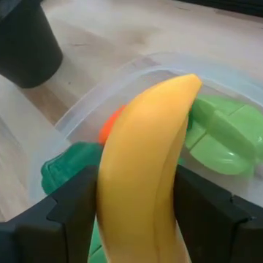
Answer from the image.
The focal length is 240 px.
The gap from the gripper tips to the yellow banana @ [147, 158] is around 2.5 cm.
